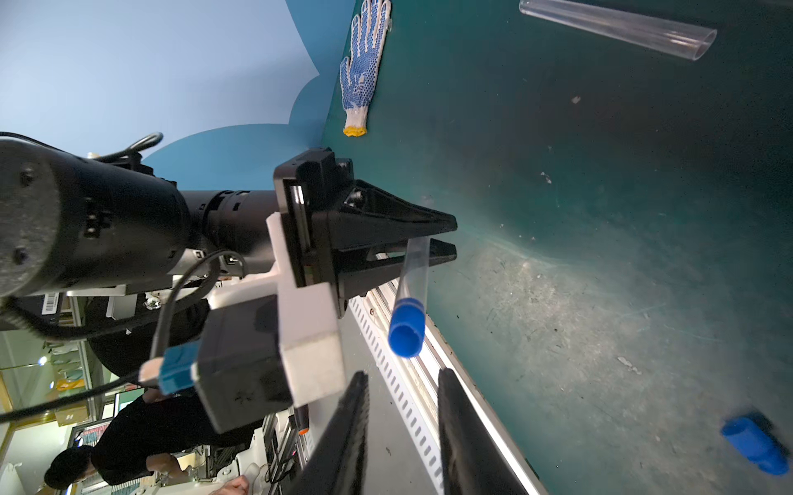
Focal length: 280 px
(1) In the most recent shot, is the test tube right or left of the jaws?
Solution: Right.
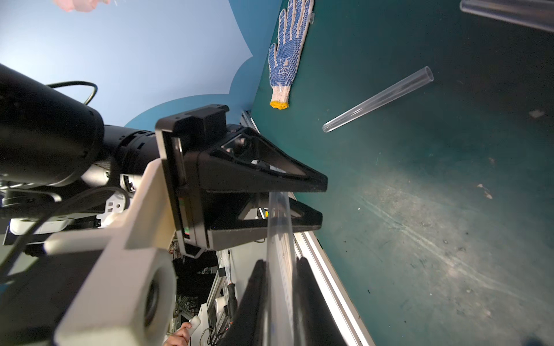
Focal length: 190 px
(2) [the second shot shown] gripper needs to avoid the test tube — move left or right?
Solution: Left.
